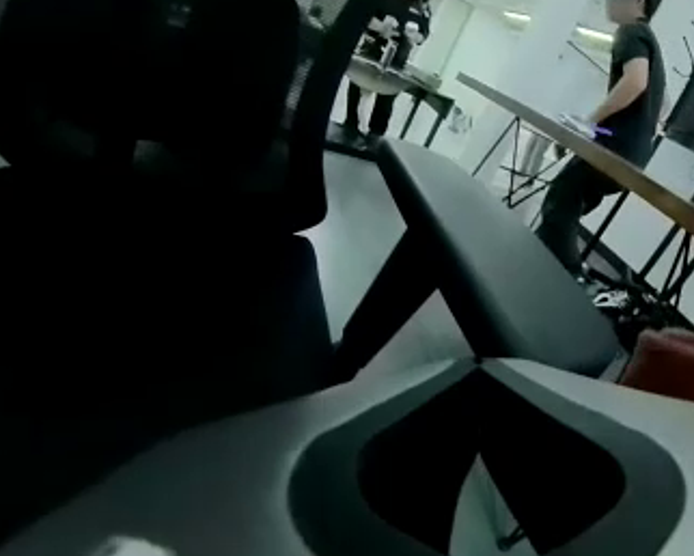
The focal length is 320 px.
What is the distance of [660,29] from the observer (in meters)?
1.150

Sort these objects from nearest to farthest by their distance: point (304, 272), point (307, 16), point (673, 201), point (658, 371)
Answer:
1. point (658, 371)
2. point (673, 201)
3. point (307, 16)
4. point (304, 272)

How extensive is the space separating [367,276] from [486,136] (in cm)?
152.6

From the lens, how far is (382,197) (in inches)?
65.57

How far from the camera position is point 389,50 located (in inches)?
59.28

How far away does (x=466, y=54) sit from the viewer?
15.970ft

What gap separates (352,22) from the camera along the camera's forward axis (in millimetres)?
311

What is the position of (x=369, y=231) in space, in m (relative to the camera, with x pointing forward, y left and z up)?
(1.398, -0.091, 0.193)

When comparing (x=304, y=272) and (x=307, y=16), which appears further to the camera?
(x=304, y=272)

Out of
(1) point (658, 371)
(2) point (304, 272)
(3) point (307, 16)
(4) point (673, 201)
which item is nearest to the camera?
(1) point (658, 371)

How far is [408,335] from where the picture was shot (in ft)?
3.305

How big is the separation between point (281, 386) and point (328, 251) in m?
0.930

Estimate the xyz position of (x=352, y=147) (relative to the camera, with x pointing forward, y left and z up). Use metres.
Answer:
(1.927, -0.001, 0.781)

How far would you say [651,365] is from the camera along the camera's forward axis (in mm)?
71

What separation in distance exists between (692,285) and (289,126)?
2406 millimetres

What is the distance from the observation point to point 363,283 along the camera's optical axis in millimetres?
1146

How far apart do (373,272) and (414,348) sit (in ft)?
1.108

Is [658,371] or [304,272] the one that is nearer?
[658,371]

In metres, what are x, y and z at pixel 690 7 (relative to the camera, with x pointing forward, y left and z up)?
(0.874, -2.256, 1.863)

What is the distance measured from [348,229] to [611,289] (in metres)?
1.404

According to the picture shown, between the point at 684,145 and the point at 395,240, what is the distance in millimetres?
1682

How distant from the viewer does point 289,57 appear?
32.6 centimetres

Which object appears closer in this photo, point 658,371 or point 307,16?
point 658,371
